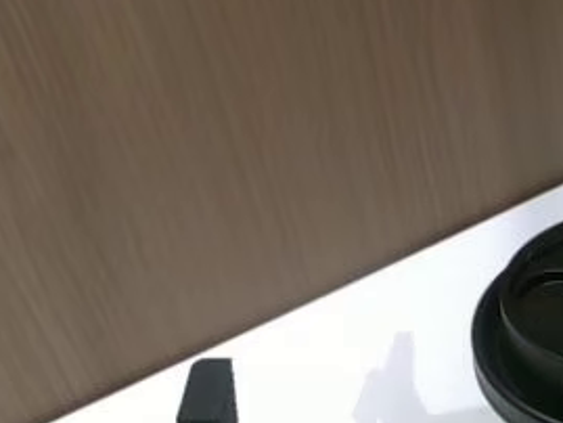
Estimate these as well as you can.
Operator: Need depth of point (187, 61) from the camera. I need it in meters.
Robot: Somewhere near 0.354 m.
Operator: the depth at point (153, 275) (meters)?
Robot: The camera is 0.386 m from point (153, 275).
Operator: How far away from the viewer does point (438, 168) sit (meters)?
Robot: Roughly 0.420 m.
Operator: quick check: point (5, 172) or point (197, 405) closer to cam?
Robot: Point (197, 405), I think.
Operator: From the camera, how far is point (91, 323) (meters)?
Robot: 0.384 m or so.
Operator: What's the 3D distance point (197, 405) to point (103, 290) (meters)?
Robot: Around 0.225 m, point to point.
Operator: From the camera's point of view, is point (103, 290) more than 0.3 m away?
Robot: yes
